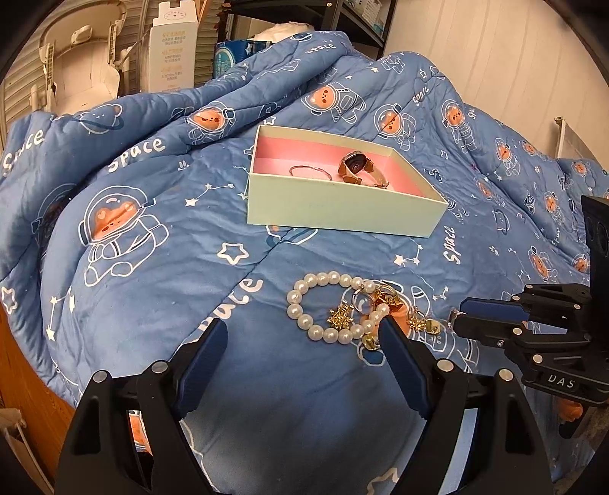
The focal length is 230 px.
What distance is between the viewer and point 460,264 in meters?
0.22

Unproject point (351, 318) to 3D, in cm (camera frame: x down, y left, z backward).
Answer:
(4.1, -3.2, -14.9)

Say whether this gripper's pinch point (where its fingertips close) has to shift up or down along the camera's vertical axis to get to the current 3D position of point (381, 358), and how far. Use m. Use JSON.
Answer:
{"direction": "down", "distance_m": 0.030}

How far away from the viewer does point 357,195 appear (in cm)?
18.8

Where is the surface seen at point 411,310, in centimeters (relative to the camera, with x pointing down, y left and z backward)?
(4.2, -8.4, -16.6)

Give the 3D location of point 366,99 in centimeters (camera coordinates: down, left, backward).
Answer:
(-28.7, -11.4, -34.7)

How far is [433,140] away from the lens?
1.368 feet

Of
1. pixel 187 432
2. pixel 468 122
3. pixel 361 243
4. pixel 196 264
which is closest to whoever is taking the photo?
pixel 187 432

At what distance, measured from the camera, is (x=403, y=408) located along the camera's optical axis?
10.7 cm

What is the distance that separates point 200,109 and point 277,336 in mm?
326

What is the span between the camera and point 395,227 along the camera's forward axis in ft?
0.72

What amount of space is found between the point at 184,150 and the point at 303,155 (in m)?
0.16

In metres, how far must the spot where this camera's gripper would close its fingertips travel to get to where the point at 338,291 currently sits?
0.04

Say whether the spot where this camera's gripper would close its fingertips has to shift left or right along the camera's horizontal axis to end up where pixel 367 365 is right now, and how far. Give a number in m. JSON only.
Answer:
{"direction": "right", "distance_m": 0.039}

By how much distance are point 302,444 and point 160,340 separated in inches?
3.71

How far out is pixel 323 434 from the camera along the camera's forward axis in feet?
0.30

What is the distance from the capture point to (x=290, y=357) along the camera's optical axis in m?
0.12

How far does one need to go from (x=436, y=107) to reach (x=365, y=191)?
1.391 feet

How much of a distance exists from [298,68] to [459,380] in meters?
0.45

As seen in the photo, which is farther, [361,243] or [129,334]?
[361,243]

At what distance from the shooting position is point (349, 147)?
11.74 inches

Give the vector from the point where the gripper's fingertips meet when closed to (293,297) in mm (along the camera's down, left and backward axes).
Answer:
(-9, 7, -17)

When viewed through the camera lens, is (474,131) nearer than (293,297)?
No

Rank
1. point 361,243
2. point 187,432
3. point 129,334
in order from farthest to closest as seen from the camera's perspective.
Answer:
point 361,243 → point 129,334 → point 187,432

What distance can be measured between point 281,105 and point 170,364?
403mm

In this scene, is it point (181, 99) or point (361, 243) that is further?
point (181, 99)

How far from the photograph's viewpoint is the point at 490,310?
131mm
